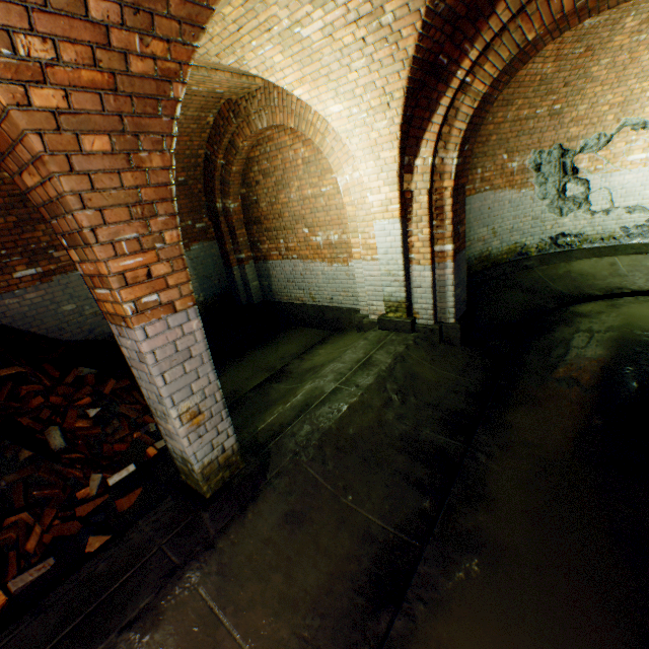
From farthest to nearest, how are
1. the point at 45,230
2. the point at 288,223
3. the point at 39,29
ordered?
the point at 288,223, the point at 45,230, the point at 39,29

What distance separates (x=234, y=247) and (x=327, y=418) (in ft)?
18.4

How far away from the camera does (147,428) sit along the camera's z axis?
489 centimetres

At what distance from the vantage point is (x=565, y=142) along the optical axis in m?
6.79

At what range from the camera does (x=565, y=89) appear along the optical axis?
20.0 feet

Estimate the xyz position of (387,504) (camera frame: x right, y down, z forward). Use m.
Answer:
(0.59, 1.67, 3.01)

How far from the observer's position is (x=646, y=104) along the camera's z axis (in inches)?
245

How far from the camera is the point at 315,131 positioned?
17.8 feet

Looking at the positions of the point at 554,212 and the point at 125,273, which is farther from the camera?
the point at 554,212

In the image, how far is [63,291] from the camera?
580cm

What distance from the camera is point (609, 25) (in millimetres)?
5180

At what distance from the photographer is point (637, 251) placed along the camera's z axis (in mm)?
7246

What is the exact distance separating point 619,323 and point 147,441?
7.81 metres

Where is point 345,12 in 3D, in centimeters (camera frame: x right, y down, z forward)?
(21, -318, 330)

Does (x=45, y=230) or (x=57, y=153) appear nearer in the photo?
(x=57, y=153)

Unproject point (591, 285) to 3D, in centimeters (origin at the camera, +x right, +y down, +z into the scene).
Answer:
(569, -83, 691)

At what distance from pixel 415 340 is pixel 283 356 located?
2690 millimetres

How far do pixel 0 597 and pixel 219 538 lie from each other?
1.83 metres

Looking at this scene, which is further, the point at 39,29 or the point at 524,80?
the point at 524,80

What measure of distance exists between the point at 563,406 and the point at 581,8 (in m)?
4.31

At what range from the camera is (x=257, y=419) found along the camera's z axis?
4.28m

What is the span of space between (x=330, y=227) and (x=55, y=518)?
579 centimetres

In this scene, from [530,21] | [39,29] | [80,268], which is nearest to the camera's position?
[39,29]
